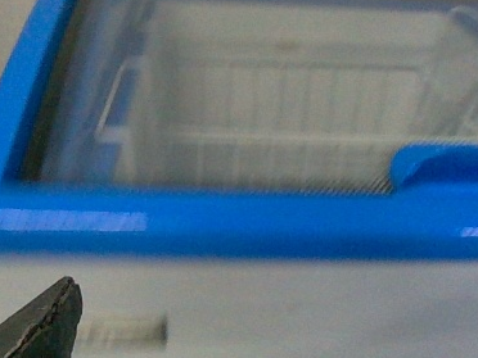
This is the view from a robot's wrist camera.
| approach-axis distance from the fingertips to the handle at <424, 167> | 16.6 centimeters |
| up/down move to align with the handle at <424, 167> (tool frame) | Down: 5.5 centimeters |
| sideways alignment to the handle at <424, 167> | Right: 9.1 centimeters |
